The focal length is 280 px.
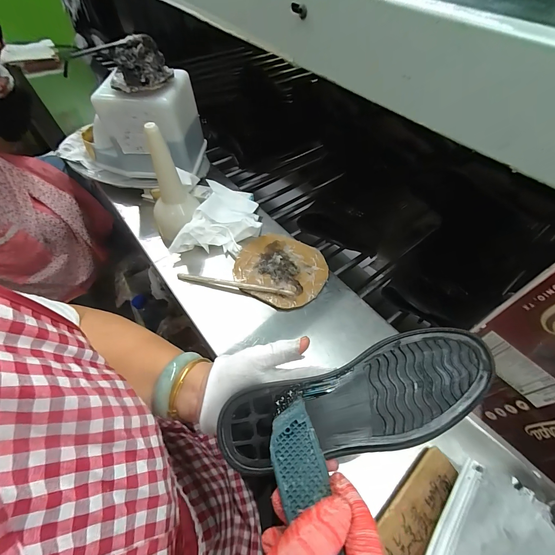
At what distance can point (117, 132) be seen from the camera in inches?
21.65

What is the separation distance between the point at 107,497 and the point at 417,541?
0.975 feet

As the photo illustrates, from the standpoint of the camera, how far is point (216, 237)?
1.691 feet

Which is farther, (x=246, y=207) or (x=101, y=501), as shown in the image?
(x=246, y=207)

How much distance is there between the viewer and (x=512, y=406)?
31.5cm

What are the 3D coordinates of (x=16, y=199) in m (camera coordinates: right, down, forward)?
(-0.726, -0.217, 0.787)

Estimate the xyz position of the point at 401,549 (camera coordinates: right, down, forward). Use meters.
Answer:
(0.122, 0.270, 0.281)

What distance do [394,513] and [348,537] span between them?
0.664 ft

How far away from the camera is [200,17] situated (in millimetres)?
491

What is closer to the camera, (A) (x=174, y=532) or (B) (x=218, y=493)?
(A) (x=174, y=532)

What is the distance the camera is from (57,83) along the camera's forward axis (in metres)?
1.045

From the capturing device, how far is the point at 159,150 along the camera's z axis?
438 mm

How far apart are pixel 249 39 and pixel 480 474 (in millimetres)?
627

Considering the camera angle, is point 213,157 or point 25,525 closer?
point 25,525

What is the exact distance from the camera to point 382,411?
260 millimetres

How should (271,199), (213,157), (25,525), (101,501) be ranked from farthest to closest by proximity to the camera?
(271,199) > (213,157) > (101,501) > (25,525)

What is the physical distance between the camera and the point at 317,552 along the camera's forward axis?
0.463 ft

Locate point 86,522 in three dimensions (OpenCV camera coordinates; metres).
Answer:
(-0.122, 0.156, 0.181)

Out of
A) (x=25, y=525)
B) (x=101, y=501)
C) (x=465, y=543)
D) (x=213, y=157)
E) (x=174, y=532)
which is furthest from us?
(x=213, y=157)

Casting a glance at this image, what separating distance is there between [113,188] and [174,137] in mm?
174

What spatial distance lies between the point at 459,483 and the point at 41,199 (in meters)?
1.133

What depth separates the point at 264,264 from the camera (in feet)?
1.613

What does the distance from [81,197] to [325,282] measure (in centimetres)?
90.1
